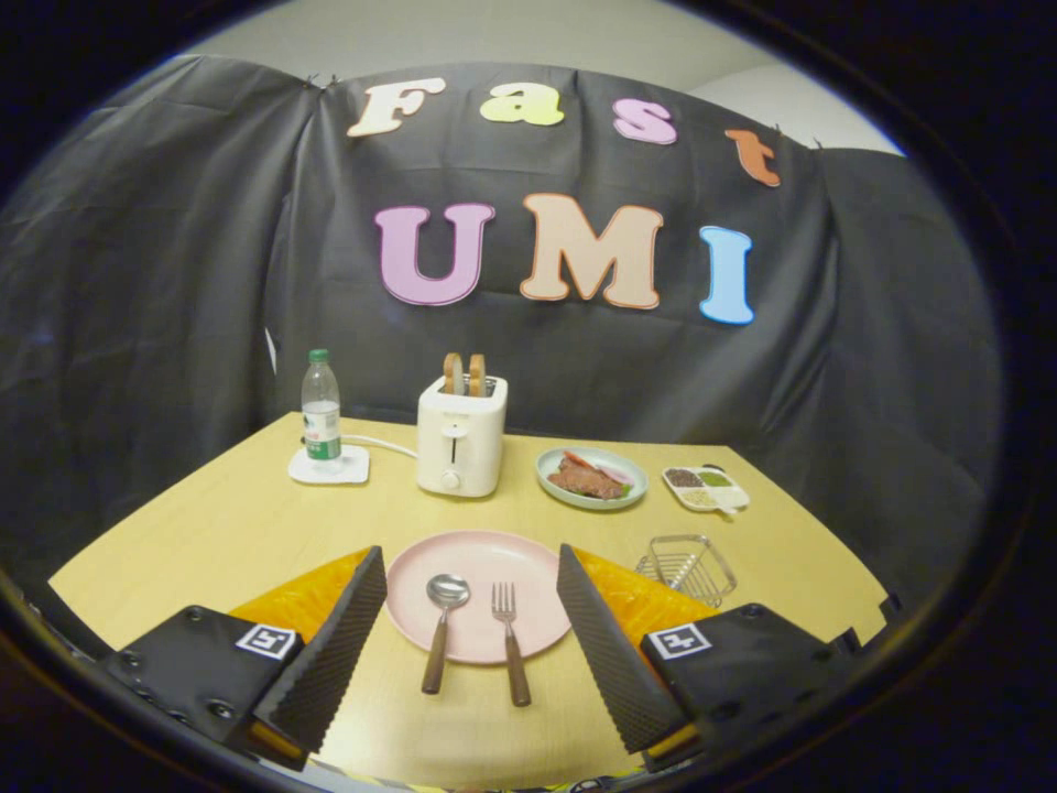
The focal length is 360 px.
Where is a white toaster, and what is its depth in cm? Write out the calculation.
Position in the image: (458, 420)
Opposite edges: (418, 431), (502, 438)
Apparent size = sqrt((502 - 418)**2 + (438 - 431)**2) = 84 px
Actual size ~ 12.1 cm
Distance from the camera = focal length * actual size / apparent size = 360 * 12.1 / 84 = 51.9 cm
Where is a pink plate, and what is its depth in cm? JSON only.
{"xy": [488, 557], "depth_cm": 39.3}
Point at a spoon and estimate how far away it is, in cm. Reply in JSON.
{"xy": [448, 590], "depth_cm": 33.2}
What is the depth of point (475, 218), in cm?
74.9
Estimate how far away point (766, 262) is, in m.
0.692
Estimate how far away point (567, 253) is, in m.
0.769
